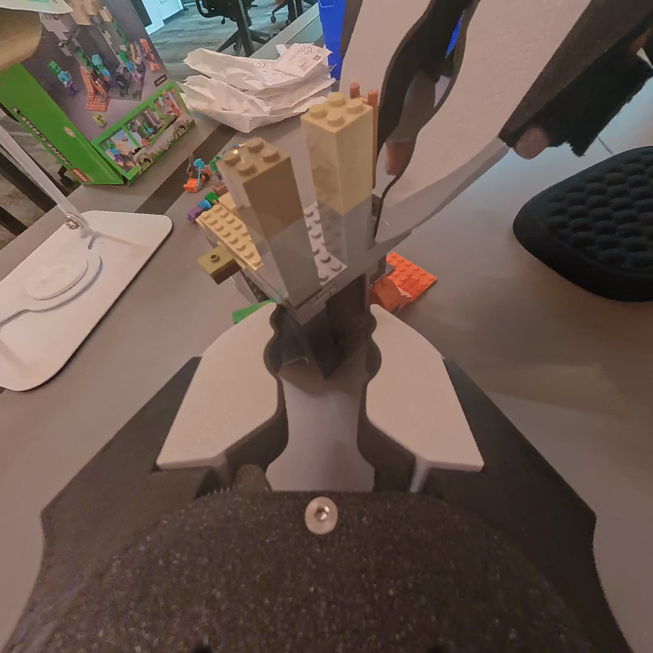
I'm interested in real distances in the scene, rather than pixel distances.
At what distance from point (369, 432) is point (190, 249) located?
0.305 metres

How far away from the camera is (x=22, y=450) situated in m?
0.206

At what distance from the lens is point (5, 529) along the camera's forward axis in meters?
0.179

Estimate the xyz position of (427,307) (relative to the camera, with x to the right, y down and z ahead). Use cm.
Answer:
(8.2, -1.5, 22.3)

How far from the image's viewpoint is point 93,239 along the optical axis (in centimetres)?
33.1

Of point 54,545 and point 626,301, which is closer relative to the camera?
point 54,545

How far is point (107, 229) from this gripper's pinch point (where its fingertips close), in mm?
350

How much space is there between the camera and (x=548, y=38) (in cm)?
7.1

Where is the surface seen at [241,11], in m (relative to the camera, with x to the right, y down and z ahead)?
(-0.718, -2.670, 2.319)

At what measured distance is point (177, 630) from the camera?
0.037 m

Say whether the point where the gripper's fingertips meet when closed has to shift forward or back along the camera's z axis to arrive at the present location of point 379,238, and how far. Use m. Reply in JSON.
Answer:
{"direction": "back", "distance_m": 0.021}

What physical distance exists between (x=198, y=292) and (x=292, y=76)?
0.417 metres

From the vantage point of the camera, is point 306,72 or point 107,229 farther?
point 306,72

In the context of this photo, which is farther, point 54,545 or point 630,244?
point 630,244

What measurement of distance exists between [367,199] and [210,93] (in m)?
0.555

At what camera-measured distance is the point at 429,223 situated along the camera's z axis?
272 millimetres

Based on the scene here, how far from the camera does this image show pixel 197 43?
3367 mm

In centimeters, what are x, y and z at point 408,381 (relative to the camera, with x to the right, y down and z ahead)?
(2.5, 1.7, 8.3)

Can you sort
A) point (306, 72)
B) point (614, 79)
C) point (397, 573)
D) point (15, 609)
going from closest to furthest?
point (397, 573) → point (614, 79) → point (15, 609) → point (306, 72)

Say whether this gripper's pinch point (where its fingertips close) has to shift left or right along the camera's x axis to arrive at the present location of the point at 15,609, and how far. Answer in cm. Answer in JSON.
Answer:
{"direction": "left", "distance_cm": 17.6}

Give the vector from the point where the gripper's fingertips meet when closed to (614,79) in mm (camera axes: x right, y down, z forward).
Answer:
(82, -60, -67)

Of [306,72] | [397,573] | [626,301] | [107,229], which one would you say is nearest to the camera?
[397,573]

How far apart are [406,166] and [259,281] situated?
0.081 metres

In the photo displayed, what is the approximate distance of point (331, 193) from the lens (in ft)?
0.333

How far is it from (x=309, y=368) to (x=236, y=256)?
0.100 m

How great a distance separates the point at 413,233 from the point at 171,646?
0.288 m

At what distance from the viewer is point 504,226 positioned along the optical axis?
10.09 inches
